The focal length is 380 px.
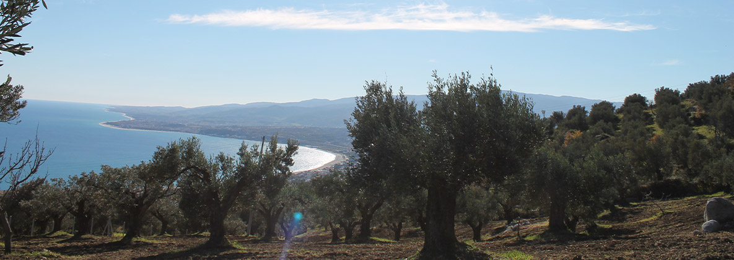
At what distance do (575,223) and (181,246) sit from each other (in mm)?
27584

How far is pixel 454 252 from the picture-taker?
16.0m

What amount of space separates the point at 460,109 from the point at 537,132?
312cm

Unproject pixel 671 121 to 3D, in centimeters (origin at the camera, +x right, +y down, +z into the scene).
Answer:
(5742, -170, 7200)

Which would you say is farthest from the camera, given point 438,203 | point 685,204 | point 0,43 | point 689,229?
point 685,204

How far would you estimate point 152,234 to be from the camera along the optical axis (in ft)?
158

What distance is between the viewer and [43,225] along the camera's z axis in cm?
3916

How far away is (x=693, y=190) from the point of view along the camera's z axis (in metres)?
44.8

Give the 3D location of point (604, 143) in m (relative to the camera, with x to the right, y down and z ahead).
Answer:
(39.10, 2.30, 62.84)

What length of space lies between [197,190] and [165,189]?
7350mm

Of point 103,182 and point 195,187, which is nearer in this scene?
point 195,187

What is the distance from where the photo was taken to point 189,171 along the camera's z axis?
23.7 meters

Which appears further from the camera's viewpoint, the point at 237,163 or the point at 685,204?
the point at 685,204

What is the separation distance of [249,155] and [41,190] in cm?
2490

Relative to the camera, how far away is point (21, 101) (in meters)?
13.0

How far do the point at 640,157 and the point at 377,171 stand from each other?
174ft

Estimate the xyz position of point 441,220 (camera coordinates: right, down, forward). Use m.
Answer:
(3.21, 3.89, 16.47)

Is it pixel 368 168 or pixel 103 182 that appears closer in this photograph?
pixel 368 168

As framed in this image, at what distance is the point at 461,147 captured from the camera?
14492 mm

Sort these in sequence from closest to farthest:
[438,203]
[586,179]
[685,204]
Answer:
[438,203] → [586,179] → [685,204]

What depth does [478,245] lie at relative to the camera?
23562 mm

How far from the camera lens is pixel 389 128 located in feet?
60.8

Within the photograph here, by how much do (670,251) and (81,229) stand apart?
1456 inches
